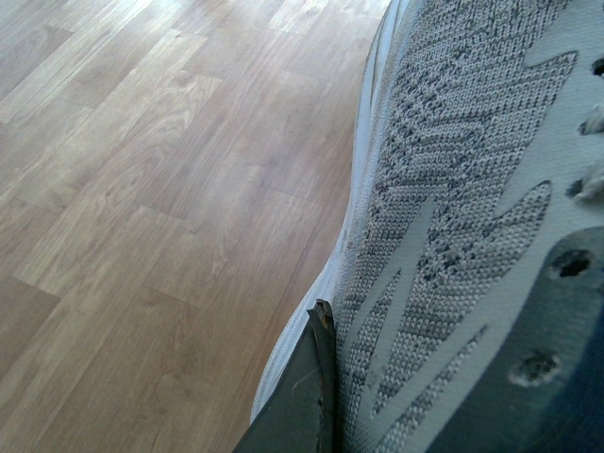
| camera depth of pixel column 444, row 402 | 0.061 m |
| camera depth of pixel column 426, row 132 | 0.093 m |
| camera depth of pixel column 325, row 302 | 0.096 m |
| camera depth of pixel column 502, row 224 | 0.068 m |
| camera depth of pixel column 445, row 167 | 0.083 m |
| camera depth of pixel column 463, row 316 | 0.065 m |
